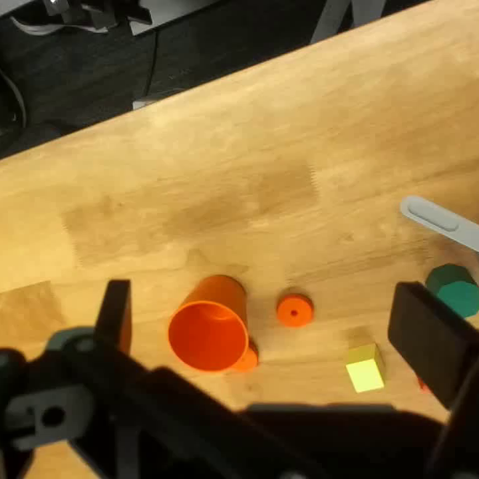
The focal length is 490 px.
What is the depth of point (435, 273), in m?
0.454
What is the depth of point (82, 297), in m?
0.572
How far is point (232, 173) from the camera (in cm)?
47.8
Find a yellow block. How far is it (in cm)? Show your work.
Location: (364, 363)
Opposite edges: (360, 347), (370, 389)
Apparent size = √((370 - 360)² + (389 - 347)²) = 43 px
Physical size ≈ 4.2 cm
Depth = focal length · physical size / apparent size = 490 · 4.2 / 43 = 47.9 cm
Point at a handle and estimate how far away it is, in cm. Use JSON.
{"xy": [420, 210], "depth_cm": 39.7}
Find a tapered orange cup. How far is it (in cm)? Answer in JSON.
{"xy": [207, 328], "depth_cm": 51.8}
